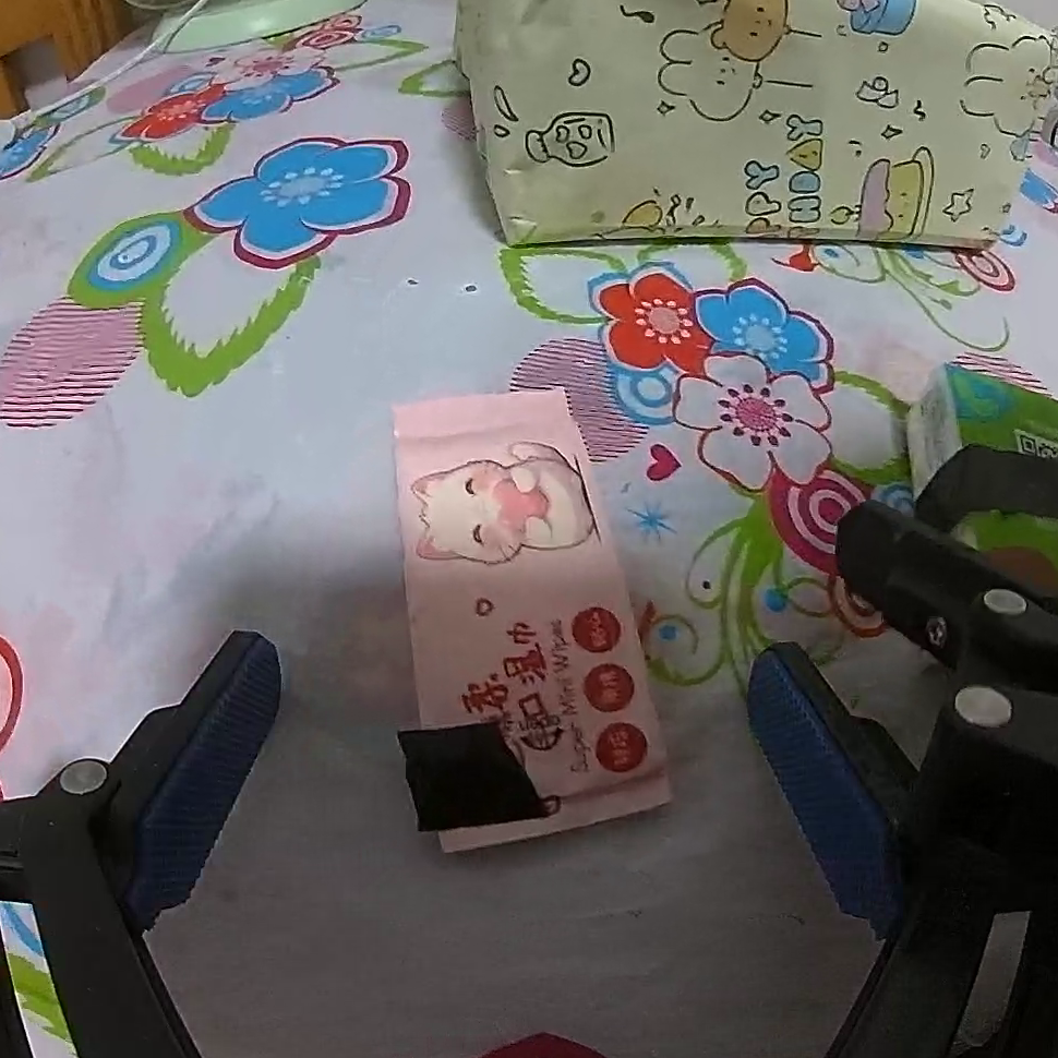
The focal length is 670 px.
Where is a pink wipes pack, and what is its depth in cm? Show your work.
Position in the image: (523, 629)
Opposite edges: (411, 632), (626, 593)
Apparent size = sqrt((626 - 411)^2 + (632 - 593)^2) = 219 px
Physical size ≈ 3.9 cm
Depth = focal length * physical size / apparent size = 670 * 3.9 / 219 = 11.9 cm
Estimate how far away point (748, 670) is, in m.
0.119
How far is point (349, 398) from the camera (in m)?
0.160
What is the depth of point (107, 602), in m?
0.125
